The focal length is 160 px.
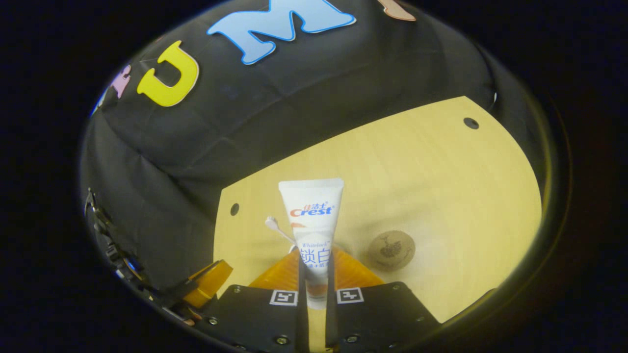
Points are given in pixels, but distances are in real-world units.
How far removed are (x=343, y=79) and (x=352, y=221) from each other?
449mm

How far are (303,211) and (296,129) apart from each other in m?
0.526

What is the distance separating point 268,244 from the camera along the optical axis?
1.315 ft

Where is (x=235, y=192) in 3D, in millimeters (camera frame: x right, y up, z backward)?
(-321, -2, -651)

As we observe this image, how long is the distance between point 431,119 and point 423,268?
45.4 centimetres

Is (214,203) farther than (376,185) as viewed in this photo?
Yes

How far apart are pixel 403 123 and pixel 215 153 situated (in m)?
0.760

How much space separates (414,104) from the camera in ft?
1.358

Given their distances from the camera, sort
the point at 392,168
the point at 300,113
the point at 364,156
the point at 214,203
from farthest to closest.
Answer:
the point at 214,203 → the point at 300,113 → the point at 364,156 → the point at 392,168

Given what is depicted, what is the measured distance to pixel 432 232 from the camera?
0.233 metres

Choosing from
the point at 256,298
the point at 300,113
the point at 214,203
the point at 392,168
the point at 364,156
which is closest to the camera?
the point at 256,298

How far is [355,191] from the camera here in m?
0.377

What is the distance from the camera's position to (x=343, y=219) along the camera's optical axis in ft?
1.170

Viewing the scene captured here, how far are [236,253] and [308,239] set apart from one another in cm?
46.0

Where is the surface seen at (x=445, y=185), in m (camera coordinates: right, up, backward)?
(0.289, 0.015, -0.255)

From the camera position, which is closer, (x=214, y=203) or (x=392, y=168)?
(x=392, y=168)

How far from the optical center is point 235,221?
1.810 ft

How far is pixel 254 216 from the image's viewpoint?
0.501 metres

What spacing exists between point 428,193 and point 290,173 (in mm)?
424

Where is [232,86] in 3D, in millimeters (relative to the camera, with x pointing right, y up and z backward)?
(-247, 383, -369)

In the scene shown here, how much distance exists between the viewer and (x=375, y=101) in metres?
0.426

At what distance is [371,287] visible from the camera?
0.072 metres
